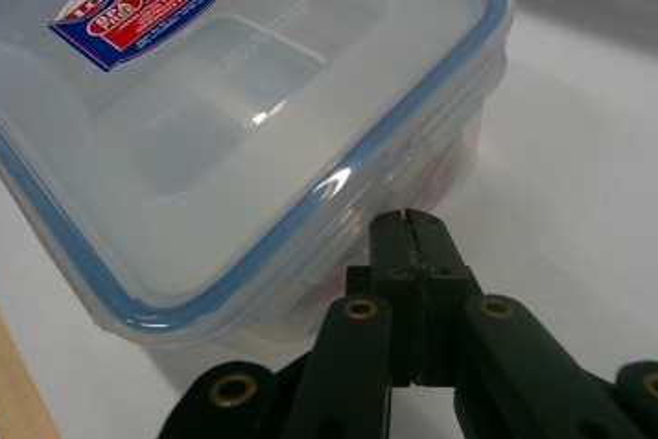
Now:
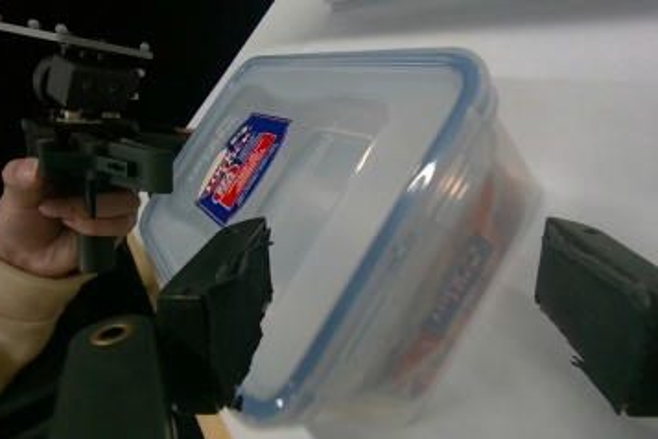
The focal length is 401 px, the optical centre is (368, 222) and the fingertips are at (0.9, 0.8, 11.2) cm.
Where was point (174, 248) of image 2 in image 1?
out of view
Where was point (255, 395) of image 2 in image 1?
[142, 299]
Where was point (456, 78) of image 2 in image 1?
[479, 3]
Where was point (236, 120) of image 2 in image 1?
out of view
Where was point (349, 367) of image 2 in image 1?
[295, 286]
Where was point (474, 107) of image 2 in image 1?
[495, 36]
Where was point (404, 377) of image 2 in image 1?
[315, 310]
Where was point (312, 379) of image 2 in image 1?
[246, 290]
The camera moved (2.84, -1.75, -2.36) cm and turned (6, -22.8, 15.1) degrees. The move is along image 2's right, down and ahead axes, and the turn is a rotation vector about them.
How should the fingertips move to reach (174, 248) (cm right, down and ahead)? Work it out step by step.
Match in image 1: out of view, so can't triangulate
Depth ≈ 19.2 cm
Right of the camera = (x − centre x) × depth ÷ focal length = (174 − 368) × 19.2 ÷ 401 = -9.3 cm
Down from the camera = (y − centre y) × depth ÷ focal length = (248 − 222) × 19.2 ÷ 401 = 1.2 cm
Offset = (right, down, depth) − fingertips = (-9.3, 1.2, 19.2) − (0.9, 0.8, 11.2) = (-10.2, 0.4, 8.0) cm
Between the fingers? no
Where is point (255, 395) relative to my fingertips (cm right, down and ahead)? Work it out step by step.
Match in image 1: (142, 299)
Lens distortion: small
With the camera's turn undone = (142, 299) rotated by (-6, 22.8, -15.1) degrees = (346, 364)
Shift in x = 346 − 255 = 91 px
Pixels from centre = 346 − 368 = -22 px
Depth = (focal length × move right − pixels from centre × move ahead) ÷ shift = (401 × 2.84 − (-22) × (-2.36)) ÷ 91 = (1138.84 − 51.92) ÷ 91 = 1086.92 ÷ 91 = 11.9 cm
Right of the camera = (x − centre x) × depth ÷ focal length = (255 − 368) × 11.9 ÷ 401 = -3.4 cm
Down from the camera = (y − centre y) × depth ÷ focal length = (395 − 222) × 11.9 ÷ 401 = 5.1 cm
Offset = (right, down, depth) − fingertips = (-3.4, 5.1, 11.9) − (0.9, 0.8, 11.2) = (-4.3, 4.3, 0.7) cm
Between the fingers? no
